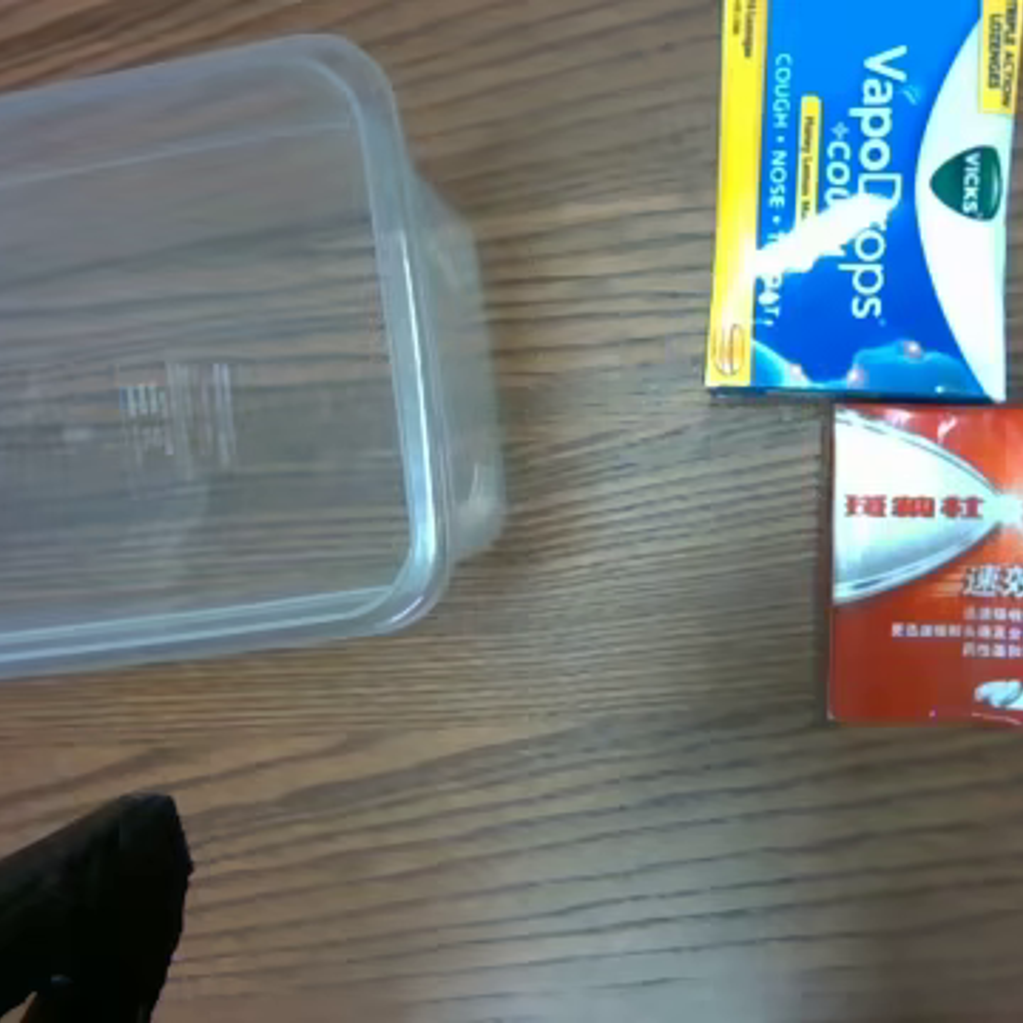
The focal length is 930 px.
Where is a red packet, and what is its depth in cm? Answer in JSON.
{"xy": [964, 538], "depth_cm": 24.7}
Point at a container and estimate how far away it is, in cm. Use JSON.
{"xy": [103, 421], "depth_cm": 32.0}
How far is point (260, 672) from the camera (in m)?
0.314
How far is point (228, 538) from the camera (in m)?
0.314
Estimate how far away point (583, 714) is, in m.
0.298
